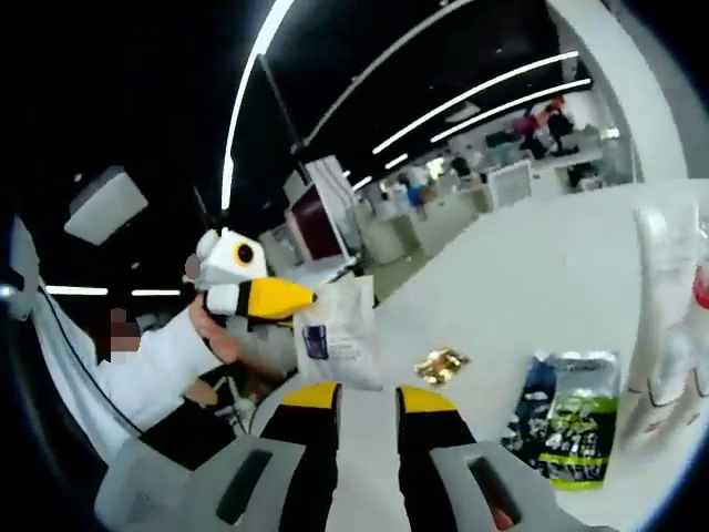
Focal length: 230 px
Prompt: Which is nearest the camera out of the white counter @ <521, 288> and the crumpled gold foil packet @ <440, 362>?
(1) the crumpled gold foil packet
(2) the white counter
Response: 1

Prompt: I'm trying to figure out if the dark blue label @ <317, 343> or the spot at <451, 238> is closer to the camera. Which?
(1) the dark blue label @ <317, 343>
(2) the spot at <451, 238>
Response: 1

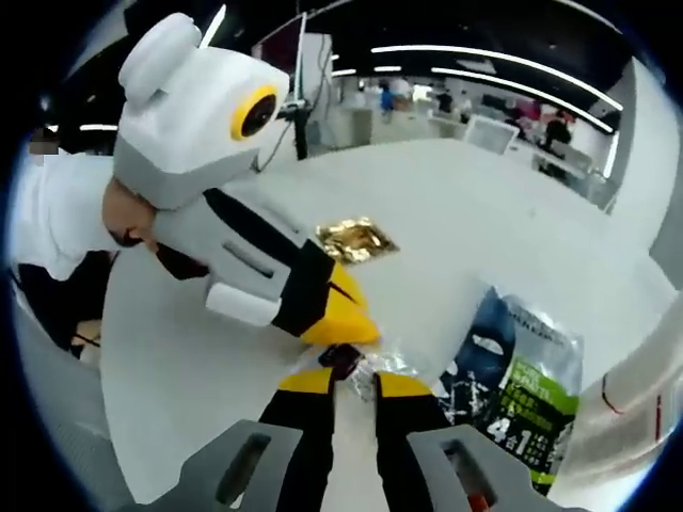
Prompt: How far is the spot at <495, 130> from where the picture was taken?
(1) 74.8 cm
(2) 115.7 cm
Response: 2

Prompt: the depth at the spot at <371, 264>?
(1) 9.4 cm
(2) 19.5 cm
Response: 2

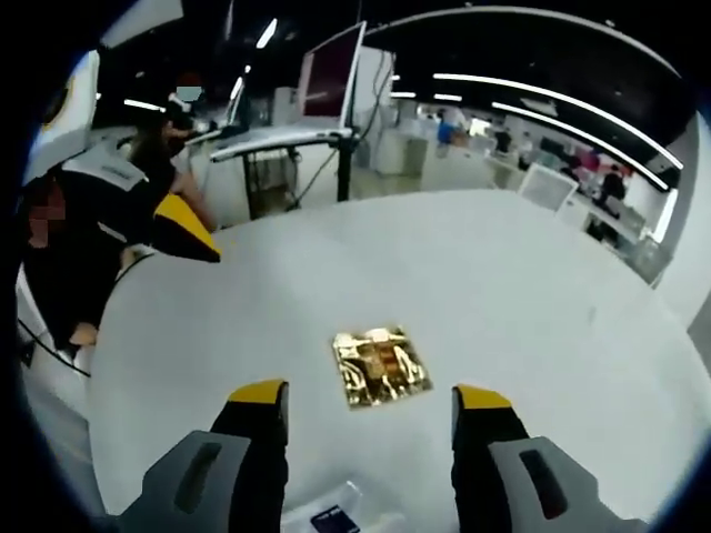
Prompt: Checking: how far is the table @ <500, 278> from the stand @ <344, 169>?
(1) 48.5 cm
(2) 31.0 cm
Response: 1

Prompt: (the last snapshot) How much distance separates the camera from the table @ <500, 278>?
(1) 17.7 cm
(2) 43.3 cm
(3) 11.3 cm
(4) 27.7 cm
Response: 4

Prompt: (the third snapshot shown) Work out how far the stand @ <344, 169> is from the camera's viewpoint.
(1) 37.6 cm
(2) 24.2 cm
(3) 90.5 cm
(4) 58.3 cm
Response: 4

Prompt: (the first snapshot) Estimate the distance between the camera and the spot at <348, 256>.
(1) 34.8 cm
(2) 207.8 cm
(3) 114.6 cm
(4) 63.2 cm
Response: 4

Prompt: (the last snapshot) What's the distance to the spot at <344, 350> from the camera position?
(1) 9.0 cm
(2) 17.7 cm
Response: 2

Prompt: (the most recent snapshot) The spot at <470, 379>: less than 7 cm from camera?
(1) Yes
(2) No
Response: 2

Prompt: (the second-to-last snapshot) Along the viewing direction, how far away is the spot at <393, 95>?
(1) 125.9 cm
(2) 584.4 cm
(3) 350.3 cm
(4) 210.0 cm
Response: 4

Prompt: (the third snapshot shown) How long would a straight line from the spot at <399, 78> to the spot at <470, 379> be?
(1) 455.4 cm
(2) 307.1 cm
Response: 1

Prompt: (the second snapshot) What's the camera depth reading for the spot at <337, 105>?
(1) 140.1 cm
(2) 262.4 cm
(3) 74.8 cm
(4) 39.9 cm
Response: 2

